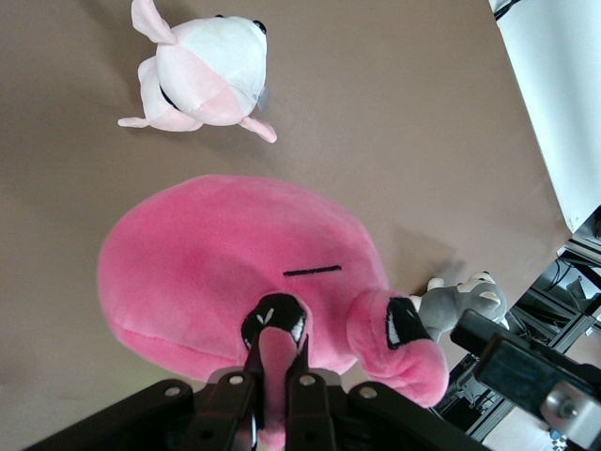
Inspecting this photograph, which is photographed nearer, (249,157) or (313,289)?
(313,289)

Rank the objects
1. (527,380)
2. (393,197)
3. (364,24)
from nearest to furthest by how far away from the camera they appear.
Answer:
(527,380), (364,24), (393,197)

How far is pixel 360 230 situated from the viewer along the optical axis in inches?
8.04

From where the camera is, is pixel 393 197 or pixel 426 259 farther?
pixel 426 259

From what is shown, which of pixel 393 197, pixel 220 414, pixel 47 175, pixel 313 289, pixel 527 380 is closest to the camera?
pixel 220 414

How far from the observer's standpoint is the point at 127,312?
0.191 m

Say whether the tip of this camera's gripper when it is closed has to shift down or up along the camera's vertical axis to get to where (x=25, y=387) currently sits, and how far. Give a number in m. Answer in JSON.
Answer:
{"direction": "down", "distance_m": 0.174}

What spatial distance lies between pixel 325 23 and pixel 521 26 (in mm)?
407

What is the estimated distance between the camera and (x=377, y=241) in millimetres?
736

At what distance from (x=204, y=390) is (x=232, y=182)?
120mm

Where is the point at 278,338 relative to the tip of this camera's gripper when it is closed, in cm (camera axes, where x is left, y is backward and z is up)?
(-0.1, 2.5, 2.0)

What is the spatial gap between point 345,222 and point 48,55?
0.402 metres

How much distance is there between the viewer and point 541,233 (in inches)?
39.43

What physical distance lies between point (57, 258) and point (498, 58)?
802 mm

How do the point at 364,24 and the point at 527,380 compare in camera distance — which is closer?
the point at 527,380

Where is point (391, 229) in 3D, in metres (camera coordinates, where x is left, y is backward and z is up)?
(-0.178, -0.738, 0.000)

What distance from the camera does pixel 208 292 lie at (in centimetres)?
18.9

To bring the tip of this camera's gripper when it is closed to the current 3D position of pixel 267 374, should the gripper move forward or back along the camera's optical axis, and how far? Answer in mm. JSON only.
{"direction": "back", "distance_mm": 36}

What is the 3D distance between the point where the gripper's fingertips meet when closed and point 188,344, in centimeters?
5.4

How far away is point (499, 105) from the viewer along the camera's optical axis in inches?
28.46

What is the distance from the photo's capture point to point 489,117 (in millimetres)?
726

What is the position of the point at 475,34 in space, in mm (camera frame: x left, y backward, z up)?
(-299, -627, 339)

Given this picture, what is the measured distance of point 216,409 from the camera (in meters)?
0.100

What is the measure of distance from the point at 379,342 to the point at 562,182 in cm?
101.6

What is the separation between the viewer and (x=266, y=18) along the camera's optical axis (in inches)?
18.61

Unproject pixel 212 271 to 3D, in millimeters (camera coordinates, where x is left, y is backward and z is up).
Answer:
(48, -191, -22)

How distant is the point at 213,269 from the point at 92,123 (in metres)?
0.356
